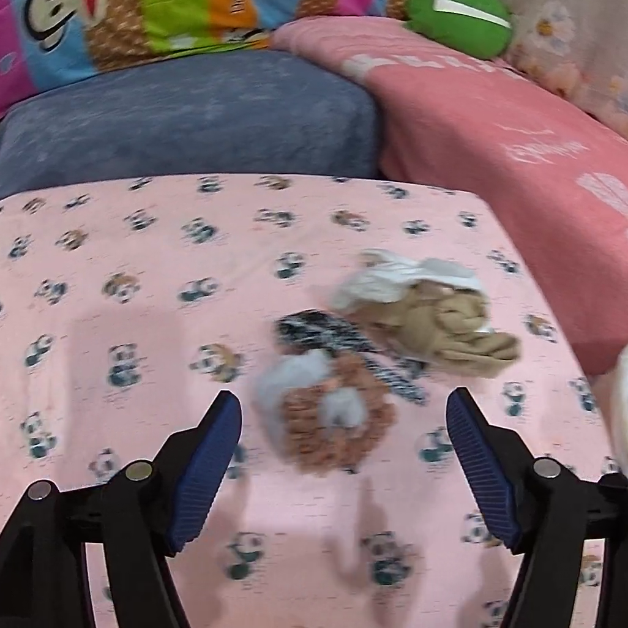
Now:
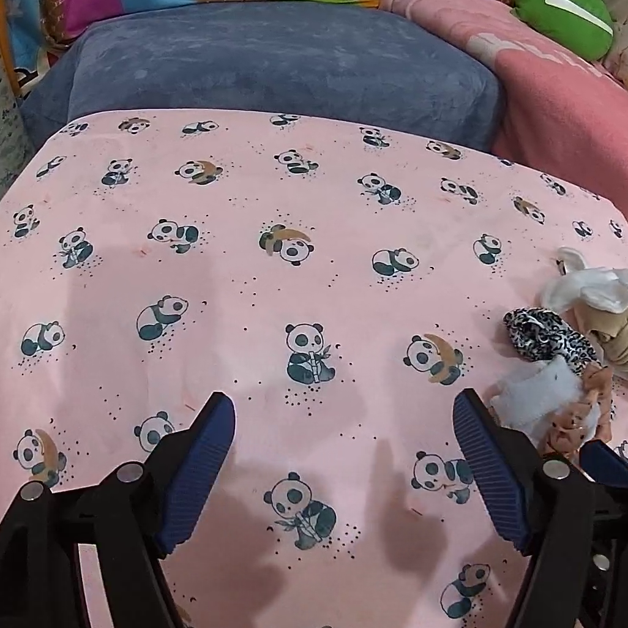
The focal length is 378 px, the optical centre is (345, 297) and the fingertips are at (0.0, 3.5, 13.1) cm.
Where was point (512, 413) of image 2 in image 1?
[259, 403]
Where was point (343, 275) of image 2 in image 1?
[156, 306]
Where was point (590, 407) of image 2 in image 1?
[326, 391]
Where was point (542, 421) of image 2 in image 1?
[280, 408]
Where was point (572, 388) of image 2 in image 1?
[316, 377]
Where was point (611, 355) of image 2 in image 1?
[407, 343]
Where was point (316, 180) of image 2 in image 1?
[153, 232]
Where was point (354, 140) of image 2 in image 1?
[190, 191]
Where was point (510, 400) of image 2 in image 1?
[259, 394]
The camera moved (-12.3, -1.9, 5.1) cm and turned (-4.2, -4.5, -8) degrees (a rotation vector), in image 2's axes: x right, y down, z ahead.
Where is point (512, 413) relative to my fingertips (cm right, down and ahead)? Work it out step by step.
Same point in image 1: (259, 403)
Lens distortion: too large to triangulate
Estimated depth ≈ 16.8 cm
Right of the camera ≈ 8.3 cm
Down from the camera ≈ 5.8 cm
Offset = (right, down, depth) − fingertips = (8.3, 5.8, 16.8) − (0.0, 3.5, 13.1) = (8.3, 2.3, 3.7) cm
Between the fingers? no
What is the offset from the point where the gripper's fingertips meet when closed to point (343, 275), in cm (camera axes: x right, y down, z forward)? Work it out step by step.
Same point in image 1: (156, 306)
Lens distortion: too large to triangulate
Estimated depth ≈ 22.8 cm
Right of the camera = (x − centre x) × depth ÷ focal length = (343 − 345) × 22.8 ÷ 378 = -0.1 cm
Down from the camera = (y − centre y) × depth ÷ focal length = (275 − 297) × 22.8 ÷ 378 = -1.3 cm
Offset = (right, down, depth) − fingertips = (-0.1, -1.3, 22.8) − (0.0, 3.5, 13.1) = (-0.1, -4.8, 9.7) cm
Between the fingers? no
